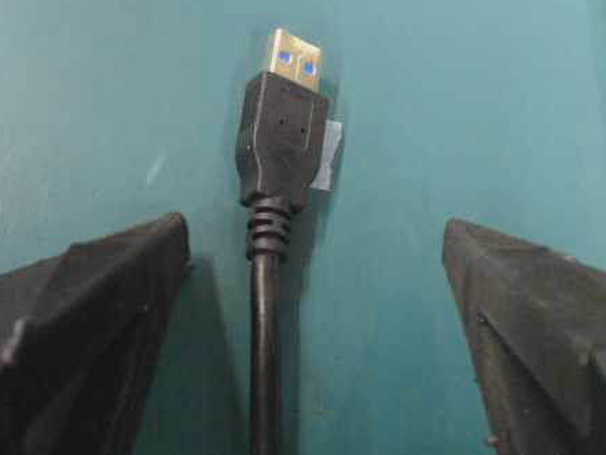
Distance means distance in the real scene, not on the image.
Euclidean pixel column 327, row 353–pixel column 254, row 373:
1.6 cm.
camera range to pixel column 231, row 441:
14.6 cm.
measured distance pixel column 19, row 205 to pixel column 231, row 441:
5.6 cm.
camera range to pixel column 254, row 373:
14.5 cm.
